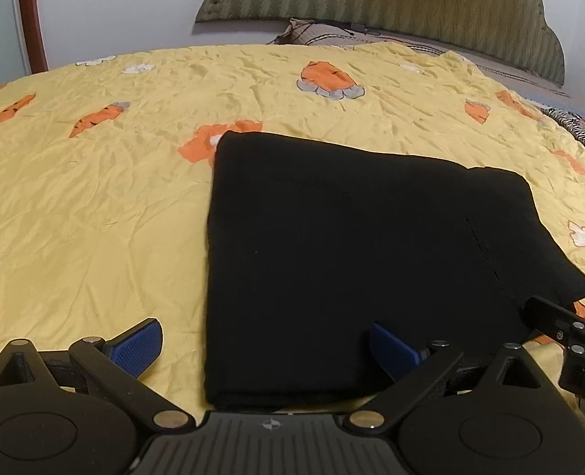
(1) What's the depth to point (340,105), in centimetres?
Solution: Looks like 41.1 cm.
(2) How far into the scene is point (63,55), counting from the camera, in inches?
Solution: Roughly 43.1 in from the viewpoint.
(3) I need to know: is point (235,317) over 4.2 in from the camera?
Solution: yes
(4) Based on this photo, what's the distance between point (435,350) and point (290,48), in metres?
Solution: Close to 0.730 m.
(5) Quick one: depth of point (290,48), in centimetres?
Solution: The depth is 66.3 cm.
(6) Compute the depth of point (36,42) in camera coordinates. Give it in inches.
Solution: The camera is 37.9 in from point (36,42).
